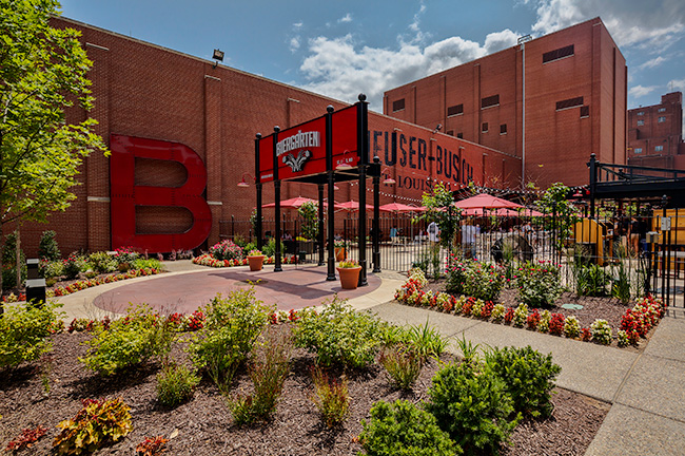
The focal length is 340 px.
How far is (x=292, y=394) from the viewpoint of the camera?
11.1 ft

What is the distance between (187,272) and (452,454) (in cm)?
1197

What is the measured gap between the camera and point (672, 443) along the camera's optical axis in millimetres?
2570

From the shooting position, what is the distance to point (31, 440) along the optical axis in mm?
2623

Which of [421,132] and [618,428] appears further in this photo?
[421,132]

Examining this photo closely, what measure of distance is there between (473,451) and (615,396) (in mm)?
1863

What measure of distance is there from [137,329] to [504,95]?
44.0 metres

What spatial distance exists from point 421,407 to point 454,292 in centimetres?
538

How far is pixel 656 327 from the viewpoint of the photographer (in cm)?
538

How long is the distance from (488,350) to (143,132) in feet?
61.3

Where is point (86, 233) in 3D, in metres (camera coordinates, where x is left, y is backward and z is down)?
(11.65, -15.57, 0.26)

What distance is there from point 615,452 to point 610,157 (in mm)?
43964

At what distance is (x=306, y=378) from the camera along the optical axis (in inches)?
147

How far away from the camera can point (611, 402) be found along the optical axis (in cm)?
317

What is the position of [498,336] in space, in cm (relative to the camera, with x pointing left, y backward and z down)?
(-232, -507, 160)

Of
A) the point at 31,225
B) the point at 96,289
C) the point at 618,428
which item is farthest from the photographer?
the point at 31,225

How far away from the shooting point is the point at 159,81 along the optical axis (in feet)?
58.5

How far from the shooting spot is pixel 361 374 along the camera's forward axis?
381cm

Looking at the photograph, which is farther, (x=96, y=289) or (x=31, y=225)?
(x=31, y=225)

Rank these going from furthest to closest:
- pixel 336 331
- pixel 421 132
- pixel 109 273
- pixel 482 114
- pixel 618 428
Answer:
pixel 482 114
pixel 421 132
pixel 109 273
pixel 336 331
pixel 618 428

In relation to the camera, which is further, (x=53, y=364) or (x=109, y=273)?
(x=109, y=273)

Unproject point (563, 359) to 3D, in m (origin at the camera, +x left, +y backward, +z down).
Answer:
(-2.73, -4.22, 1.62)

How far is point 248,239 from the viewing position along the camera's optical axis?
20453 millimetres
